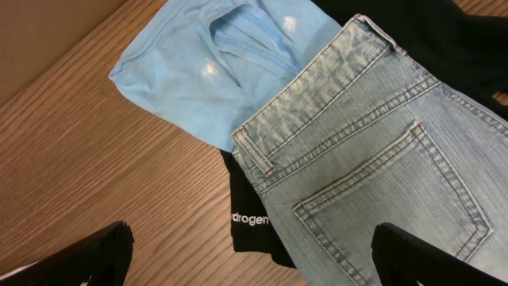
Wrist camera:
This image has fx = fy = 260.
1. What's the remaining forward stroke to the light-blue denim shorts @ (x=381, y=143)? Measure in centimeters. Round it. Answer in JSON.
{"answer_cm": 13}
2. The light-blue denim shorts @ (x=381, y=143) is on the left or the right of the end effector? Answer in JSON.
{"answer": "right"}
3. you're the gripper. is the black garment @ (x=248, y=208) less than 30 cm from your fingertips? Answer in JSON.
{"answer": true}
